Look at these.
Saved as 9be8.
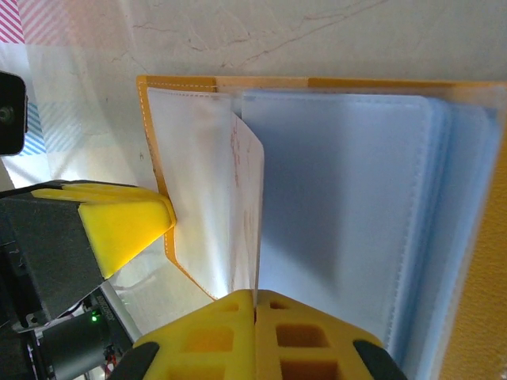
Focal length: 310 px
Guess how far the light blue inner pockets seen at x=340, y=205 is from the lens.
I'd say 8.8 centimeters.
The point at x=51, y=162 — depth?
About 47.0 centimeters.
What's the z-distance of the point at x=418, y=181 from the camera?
Around 7.0 centimeters.
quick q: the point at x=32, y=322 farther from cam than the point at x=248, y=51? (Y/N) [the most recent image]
Y
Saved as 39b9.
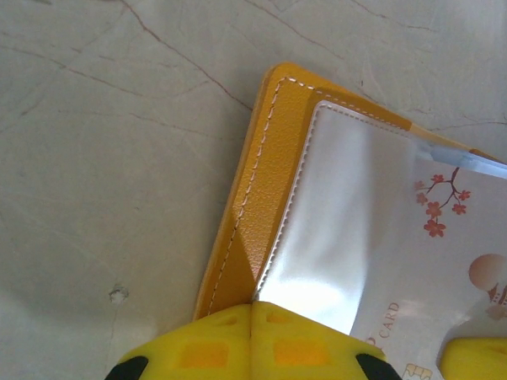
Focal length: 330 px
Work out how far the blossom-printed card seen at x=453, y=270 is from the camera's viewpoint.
I'd say 11.6 centimeters.
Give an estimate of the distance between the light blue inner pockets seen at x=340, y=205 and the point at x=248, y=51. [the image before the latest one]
They're about 5.9 centimeters apart.
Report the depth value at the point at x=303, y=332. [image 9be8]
7.2 centimeters.
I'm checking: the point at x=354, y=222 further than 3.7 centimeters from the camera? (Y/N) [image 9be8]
Y
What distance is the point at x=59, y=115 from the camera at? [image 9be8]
Maybe 35.3 centimeters.
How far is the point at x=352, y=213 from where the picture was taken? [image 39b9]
Around 9.6 centimeters.
